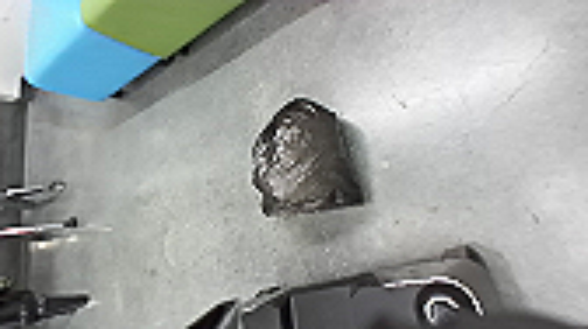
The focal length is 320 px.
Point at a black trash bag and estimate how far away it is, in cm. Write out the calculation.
Pixel: (306, 183)
Endpoints: (283, 111), (314, 211)
Size in the image = sqrt((314 - 283)**2 + (211 - 111)**2) = 105 px
Physical size ~ 28.7 cm
Depth = focal length * physical size / size in the image = 320 * 28.7 / 105 = 87.5 cm
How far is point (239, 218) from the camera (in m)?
1.208
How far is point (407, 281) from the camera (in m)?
0.592
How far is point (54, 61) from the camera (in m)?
1.349
